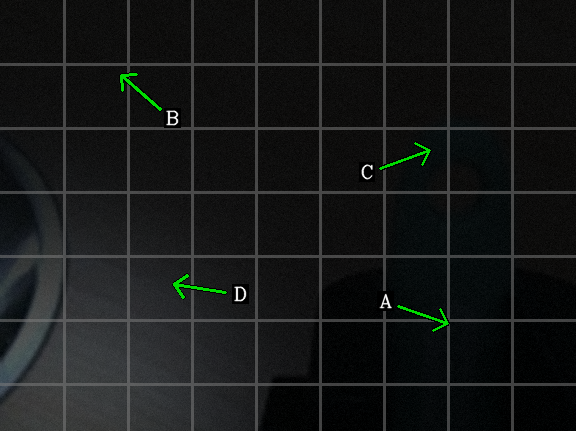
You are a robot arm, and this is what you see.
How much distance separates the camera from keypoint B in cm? 34.3 cm
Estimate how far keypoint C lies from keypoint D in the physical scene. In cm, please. 21.8 cm
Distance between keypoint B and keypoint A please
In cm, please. 27.1 cm
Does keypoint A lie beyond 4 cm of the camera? yes
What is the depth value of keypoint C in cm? 9.6 cm
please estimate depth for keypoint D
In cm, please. 30.3 cm
